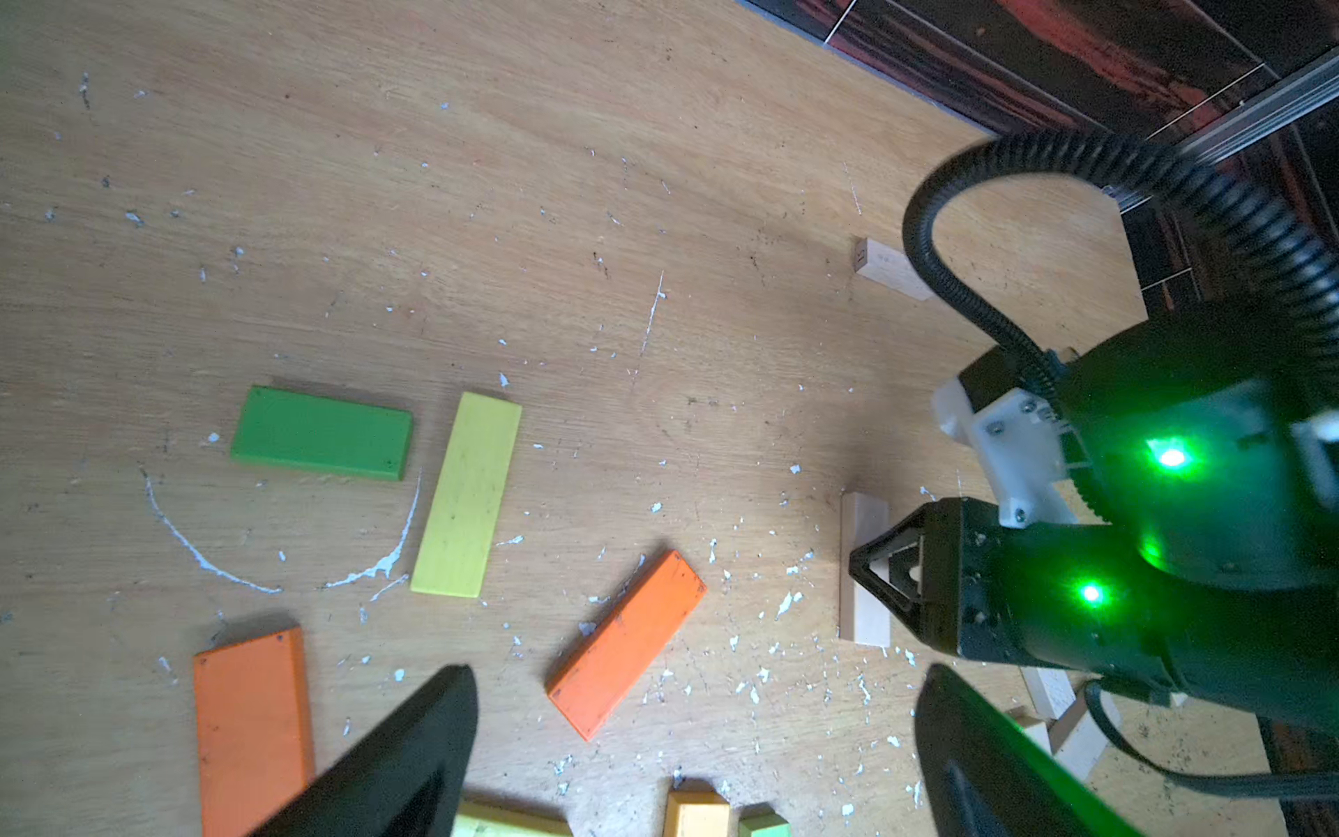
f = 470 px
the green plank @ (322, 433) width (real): 3 cm
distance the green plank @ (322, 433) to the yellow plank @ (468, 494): 6 cm
